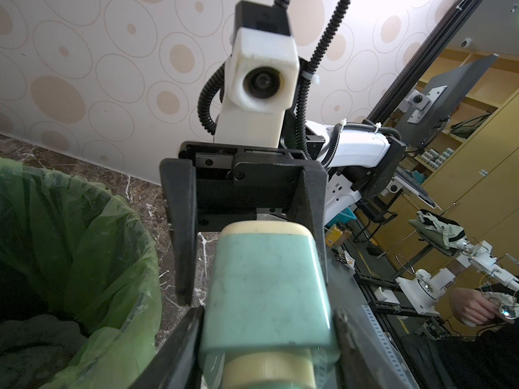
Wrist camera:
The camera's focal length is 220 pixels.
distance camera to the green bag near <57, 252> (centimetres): 23.3
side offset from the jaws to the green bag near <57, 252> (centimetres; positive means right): -22.6
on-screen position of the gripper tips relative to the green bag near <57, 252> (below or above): below
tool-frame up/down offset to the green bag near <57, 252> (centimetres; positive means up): -6.9
